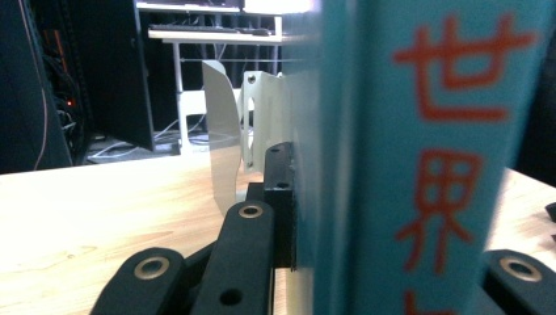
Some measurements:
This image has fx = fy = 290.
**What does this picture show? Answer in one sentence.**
It shows a close-up from a robot's gripper of a teal, book-like object with red Chinese characters, over a light wooden table.

**From where the camera sits, does the book seen at x=420, y=158 lie nearer than the spot at pixel x=165, y=135? Reply YES or NO.**
YES

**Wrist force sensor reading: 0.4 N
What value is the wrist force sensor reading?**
The wrist force sensor reads 0.4 N.

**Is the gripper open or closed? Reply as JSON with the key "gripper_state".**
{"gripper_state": "open"}

**How much distance lies between the spot at pixel x=256, y=229 and the spot at pixel x=197, y=129, point to point? I need it in cm. Digits only.**
213.6

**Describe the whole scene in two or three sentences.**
A teal object with red Chinese characters on it stands very close to the camera, among the black parts of a gripper, above a light wooden table. A white bookend-like piece stands on the table behind it. In the background there are dark cabinets or panels, a white desk or rack, and some cables on the floor.

